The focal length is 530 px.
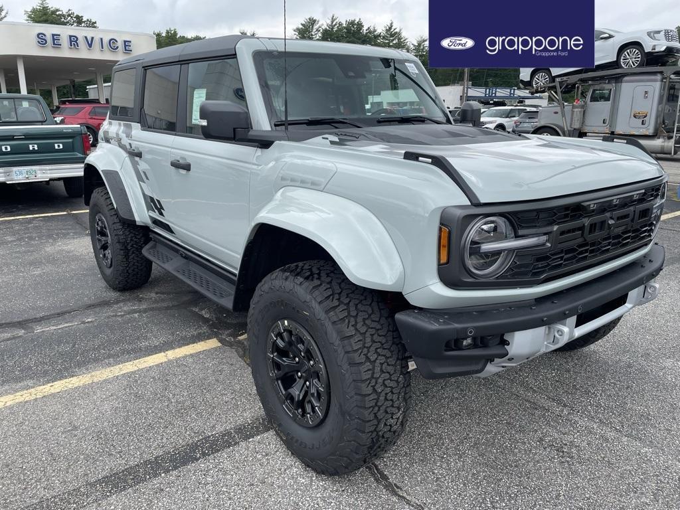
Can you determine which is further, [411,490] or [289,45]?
[289,45]

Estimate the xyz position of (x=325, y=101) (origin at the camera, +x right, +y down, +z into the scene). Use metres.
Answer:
(-0.08, -0.89, 3.10)

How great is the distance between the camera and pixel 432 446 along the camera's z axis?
8.32ft

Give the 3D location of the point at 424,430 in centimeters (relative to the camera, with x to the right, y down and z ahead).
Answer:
(42, 87, 265)

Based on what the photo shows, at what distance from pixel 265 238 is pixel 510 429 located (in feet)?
5.09

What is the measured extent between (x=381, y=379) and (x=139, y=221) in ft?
9.26

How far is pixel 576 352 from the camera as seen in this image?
11.5ft

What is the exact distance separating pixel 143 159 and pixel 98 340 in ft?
4.43

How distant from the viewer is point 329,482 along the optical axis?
90.4 inches

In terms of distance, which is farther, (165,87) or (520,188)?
(165,87)

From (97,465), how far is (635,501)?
2311mm

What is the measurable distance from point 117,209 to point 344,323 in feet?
9.18

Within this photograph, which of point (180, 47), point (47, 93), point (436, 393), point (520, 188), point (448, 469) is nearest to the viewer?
point (520, 188)

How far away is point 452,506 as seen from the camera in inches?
84.8

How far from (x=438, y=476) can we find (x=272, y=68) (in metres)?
2.29

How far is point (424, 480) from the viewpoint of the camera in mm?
2305

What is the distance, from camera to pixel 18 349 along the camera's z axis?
3.62 metres

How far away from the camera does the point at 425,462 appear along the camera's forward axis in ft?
7.95

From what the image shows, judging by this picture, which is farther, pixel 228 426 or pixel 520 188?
pixel 228 426

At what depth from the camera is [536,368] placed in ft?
10.9

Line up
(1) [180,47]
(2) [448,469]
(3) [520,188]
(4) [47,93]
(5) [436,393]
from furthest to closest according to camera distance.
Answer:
1. (4) [47,93]
2. (1) [180,47]
3. (5) [436,393]
4. (2) [448,469]
5. (3) [520,188]

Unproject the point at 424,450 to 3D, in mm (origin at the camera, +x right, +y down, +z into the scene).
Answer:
(395, 918, 2508)

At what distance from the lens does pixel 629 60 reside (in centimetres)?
1631
